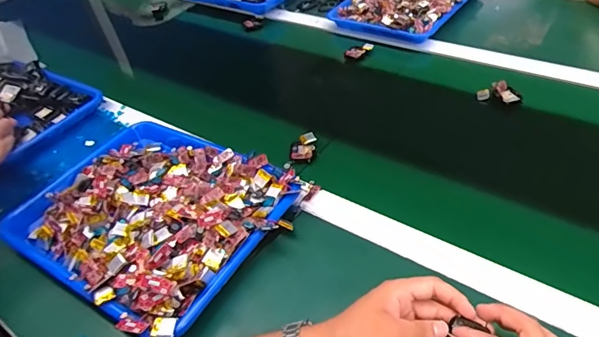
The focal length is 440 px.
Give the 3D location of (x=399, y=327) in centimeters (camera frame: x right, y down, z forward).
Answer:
(8.6, 13.5, 37.0)

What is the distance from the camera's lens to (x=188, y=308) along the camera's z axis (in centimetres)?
46.9

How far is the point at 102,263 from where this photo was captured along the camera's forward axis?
51.7 cm

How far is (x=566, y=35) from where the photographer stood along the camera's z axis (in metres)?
0.87

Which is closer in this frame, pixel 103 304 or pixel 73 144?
pixel 103 304

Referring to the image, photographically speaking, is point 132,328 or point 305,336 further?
point 132,328

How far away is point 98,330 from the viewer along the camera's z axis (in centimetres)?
61.9

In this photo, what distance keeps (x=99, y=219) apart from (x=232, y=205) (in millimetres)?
172

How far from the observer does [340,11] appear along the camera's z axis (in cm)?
91.3

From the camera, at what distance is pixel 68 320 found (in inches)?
23.84

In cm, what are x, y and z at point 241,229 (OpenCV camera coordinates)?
(-6.4, 6.9, 51.8)

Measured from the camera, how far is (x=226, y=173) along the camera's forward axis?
591 mm

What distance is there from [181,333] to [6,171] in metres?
0.46

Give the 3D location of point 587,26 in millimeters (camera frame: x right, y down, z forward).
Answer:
(601, -297, 839)

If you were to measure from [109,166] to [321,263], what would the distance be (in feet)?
1.08

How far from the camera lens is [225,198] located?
1.818 feet

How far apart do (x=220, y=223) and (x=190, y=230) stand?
0.03m

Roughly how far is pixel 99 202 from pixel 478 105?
569mm

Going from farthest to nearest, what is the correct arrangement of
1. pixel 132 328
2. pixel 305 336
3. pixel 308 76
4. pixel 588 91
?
pixel 308 76
pixel 588 91
pixel 132 328
pixel 305 336

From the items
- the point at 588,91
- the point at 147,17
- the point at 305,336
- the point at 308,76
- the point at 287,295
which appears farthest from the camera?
the point at 308,76

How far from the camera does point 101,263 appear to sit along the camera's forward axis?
51.8cm

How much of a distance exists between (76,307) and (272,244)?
10.85 inches

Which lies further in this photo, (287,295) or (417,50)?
(417,50)
